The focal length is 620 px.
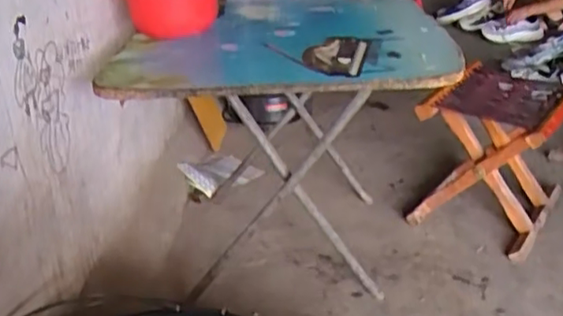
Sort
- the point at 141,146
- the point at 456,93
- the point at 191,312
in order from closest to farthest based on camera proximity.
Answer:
the point at 191,312 → the point at 456,93 → the point at 141,146

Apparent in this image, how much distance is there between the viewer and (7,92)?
830mm

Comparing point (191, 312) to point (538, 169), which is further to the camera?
point (538, 169)

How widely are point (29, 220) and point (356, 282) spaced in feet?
1.996

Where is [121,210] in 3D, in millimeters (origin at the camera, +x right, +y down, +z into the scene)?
(-319, 104, 1257)

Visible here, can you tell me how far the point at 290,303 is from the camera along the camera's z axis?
3.947 feet

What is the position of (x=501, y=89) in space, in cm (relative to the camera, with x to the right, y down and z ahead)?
(50.3, -15.6, 138.0)

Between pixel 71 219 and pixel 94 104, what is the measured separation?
0.228 m

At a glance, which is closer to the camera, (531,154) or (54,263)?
(54,263)

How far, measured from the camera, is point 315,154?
3.528 feet

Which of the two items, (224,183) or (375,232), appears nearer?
(375,232)

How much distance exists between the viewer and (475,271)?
1263mm

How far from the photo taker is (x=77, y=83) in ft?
3.507

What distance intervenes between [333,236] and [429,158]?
702mm

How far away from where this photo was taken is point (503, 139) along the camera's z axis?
1282mm

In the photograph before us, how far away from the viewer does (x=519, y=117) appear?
49.05 inches

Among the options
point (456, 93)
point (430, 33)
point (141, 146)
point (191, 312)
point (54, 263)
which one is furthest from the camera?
point (141, 146)

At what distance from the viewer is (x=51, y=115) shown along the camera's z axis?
0.951 metres

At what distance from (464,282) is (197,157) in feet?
2.560

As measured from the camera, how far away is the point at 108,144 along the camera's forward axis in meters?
1.216

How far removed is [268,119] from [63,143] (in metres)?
0.912

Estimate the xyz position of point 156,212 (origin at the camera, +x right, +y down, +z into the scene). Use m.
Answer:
(-0.275, 0.119, 1.392)

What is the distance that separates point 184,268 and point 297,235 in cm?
24.5
